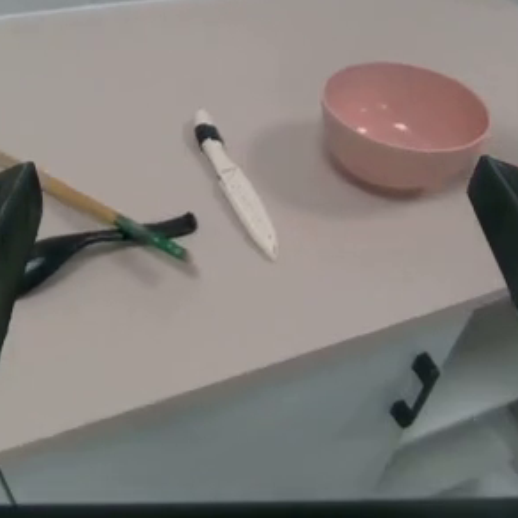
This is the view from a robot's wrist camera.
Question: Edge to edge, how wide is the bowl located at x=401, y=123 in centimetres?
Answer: 14.3 centimetres

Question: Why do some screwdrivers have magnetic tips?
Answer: A magnetic tip holds a steel screw in place so it is easier to start and less likely to drop.

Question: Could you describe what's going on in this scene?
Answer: A pale countertop holds a few items, including a round pink dish on the right and a white, knife-shaped object with a dark band near the middle. On the left, a wooden stick with a green end crosses over a dark utensil. Below the countertop is a light-coloured cabinet front with a dark handle, and dark gripper parts show at the edges.

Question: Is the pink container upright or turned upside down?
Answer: Upright

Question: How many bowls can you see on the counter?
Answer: There is one bowl on the counter.

